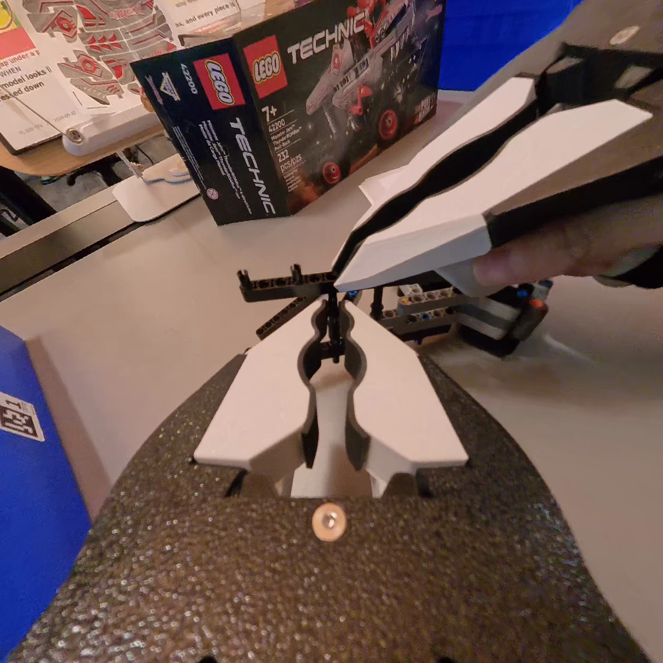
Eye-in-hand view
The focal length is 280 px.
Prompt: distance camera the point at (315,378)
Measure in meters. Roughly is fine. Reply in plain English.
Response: The camera sees the point at (315,378) at a depth of 0.19 meters.

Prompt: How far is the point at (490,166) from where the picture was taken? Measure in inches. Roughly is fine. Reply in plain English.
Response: The depth of the point at (490,166) is 4 inches.

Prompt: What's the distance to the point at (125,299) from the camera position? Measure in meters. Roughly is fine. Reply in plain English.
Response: The distance from the camera to the point at (125,299) is 0.28 meters.

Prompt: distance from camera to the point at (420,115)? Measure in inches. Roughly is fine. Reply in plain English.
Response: The estimated depth of the point at (420,115) from the camera is 14 inches.

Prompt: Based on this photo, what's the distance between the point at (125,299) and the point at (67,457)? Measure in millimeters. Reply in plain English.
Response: The straight-line distance between the point at (125,299) and the point at (67,457) is 149 millimeters.

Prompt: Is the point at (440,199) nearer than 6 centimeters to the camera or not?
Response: No.

